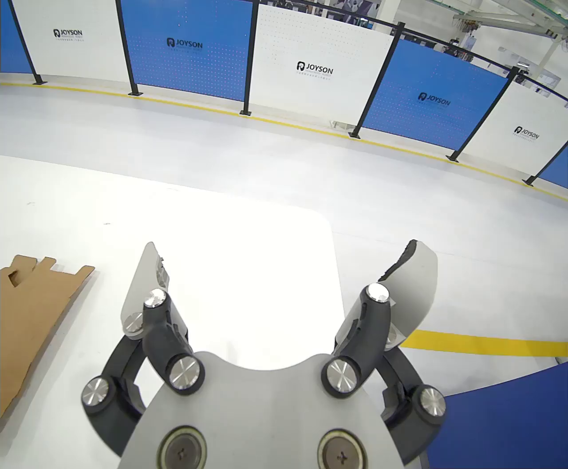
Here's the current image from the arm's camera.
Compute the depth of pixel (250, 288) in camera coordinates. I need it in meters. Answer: approximately 0.342 meters
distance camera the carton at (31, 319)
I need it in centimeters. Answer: approximately 25.4 centimeters
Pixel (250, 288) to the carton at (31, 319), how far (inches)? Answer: approximately 10.9 inches
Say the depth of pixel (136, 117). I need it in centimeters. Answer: approximately 209.9 centimeters
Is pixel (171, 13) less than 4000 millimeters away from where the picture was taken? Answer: yes
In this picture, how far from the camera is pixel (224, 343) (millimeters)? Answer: approximately 286 millimeters
